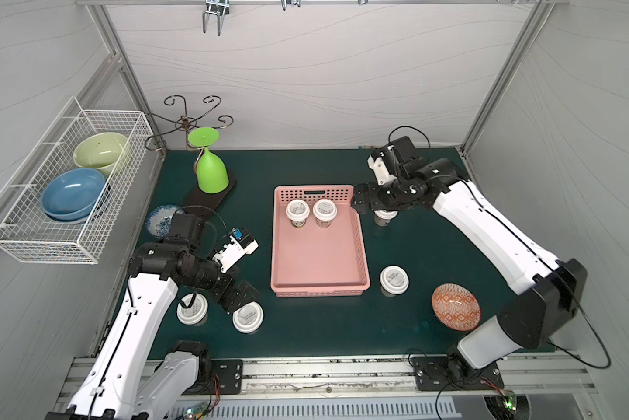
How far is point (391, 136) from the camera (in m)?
0.623
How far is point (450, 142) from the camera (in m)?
1.252
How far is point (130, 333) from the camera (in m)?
0.436
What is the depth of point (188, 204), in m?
1.051
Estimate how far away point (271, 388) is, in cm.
73.8
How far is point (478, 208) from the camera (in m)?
0.507
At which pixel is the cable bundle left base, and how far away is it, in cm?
(200, 408), 70.0 cm
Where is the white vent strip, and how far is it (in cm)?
(269, 408), 71.3 cm
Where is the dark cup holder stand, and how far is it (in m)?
(184, 123), 0.851 m
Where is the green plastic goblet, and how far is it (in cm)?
(212, 175), 85.4 cm
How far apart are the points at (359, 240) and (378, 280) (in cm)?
11.7
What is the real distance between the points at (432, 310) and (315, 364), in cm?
32.3
